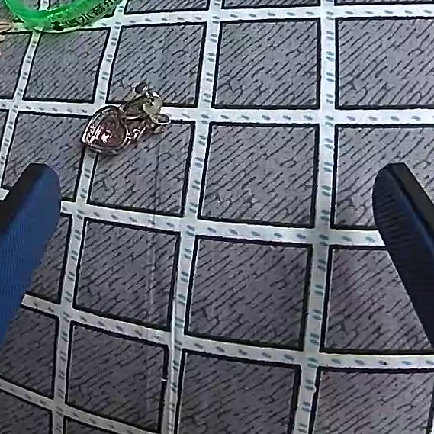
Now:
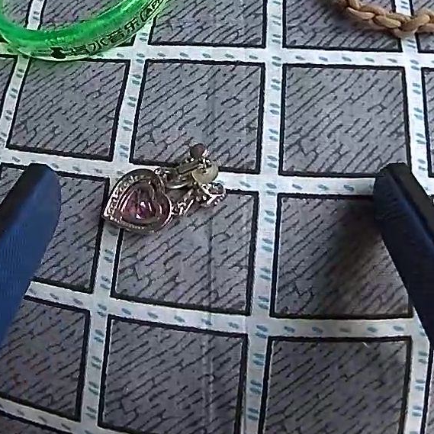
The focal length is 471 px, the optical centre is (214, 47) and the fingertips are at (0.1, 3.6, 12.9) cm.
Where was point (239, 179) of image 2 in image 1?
[181, 112]
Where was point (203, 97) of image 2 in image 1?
[159, 51]
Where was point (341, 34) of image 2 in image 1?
out of view
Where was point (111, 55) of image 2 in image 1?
[98, 24]
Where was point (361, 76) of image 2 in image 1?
[282, 27]
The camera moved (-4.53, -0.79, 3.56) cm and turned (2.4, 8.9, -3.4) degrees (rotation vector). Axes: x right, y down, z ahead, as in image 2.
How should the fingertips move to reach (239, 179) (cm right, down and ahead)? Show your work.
Same point in image 1: (181, 112)
Lens distortion: small
Corrected for the turn = (181, 112) rotated by (-2.4, -8.9, 3.4) degrees = (101, 130)
Disparity in x = 101 - 239 = -138 px
Pixels from centre = 101 - 214 = -113 px
Depth = (focal length * move right - pixels from centre * move ahead) / disparity = (471 * (-4.53) - (-113) * 3.56) / (-138) = (-2133.63 - (-402.28)) / (-138) = -1731.35 / (-138) = 12.5 cm
Right of the camera = (x - centre x) * depth / focal length = (239 - 214) * 12.5 / 471 = 0.7 cm
Down from the camera = (y - centre y) * depth / focal length = (179 - 47) * 12.5 / 471 = 3.5 cm
From the fingertips = (right, down, depth) - fingertips = (0.7, 3.5, 12.5) - (0.1, 3.6, 12.9) = (0.6, -0.1, -0.4) cm
Would closing now pinch that exact spot? yes
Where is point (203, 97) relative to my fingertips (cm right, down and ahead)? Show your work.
Same point in image 1: (159, 51)
Lens distortion: small
Corrected for the turn = (159, 51) rotated by (-2.4, -8.9, 3.4) degrees = (82, 66)
Disparity in x = 82 - 203 = -121 px
Pixels from centre = 82 - 214 = -132 px
Depth = (focal length * move right - pixels from centre * move ahead) / disparity = (471 * (-4.53) - (-132) * 3.56) / (-121) = (-2133.63 - (-469.92)) / (-121) = -1663.71 / (-121) = 13.7 cm
Right of the camera = (x - centre x) * depth / focal length = (203 - 214) * 13.7 / 471 = -0.3 cm
Down from the camera = (y - centre y) * depth / focal length = (97 - 47) * 13.7 / 471 = 1.5 cm
From the fingertips = (right, down, depth) - fingertips = (-0.3, 1.5, 13.7) - (0.1, 3.6, 12.9) = (-0.4, -2.1, 0.8) cm
Would closing now pinch that exact spot? no
